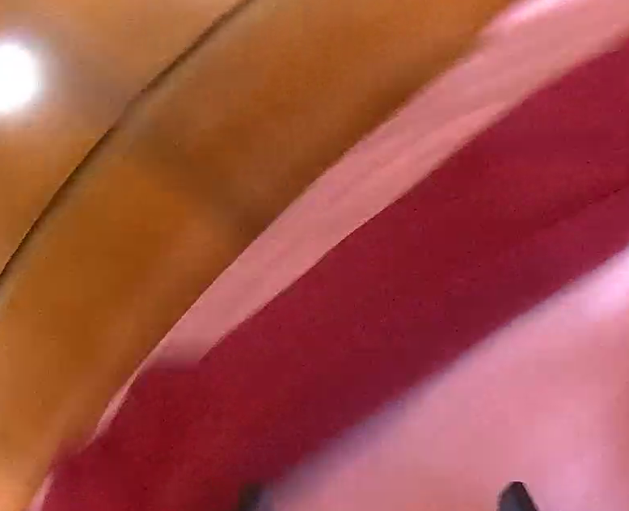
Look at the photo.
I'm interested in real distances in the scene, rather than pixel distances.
Distance (the point at (78, 402), the point at (94, 214)) - 207 millimetres
the point at (99, 169) range from camera - 420 millimetres
camera range to the point at (94, 214) - 433 millimetres
the point at (186, 73) range from camera - 411 millimetres
the point at (319, 497) camera distance - 152 millimetres
